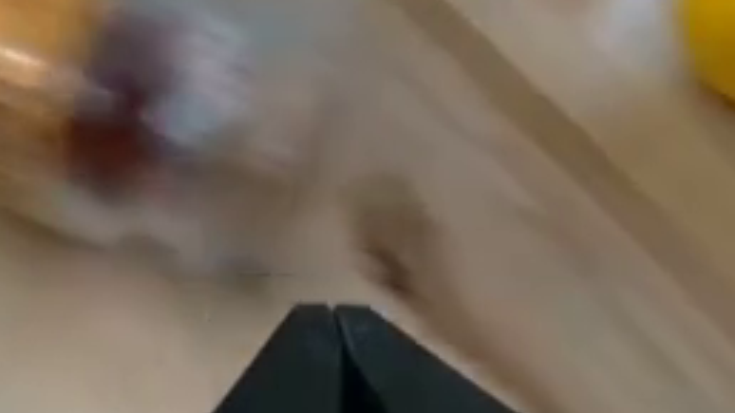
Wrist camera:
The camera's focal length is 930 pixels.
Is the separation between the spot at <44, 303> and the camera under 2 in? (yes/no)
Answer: no
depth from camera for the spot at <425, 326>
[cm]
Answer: Close to 14.5 cm.
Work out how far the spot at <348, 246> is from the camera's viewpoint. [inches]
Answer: Estimated at 6.0 in.
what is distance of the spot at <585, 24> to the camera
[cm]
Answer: 21.2 cm or so.
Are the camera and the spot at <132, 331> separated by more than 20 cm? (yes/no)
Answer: no
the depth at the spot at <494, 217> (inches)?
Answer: Roughly 6.5 in.
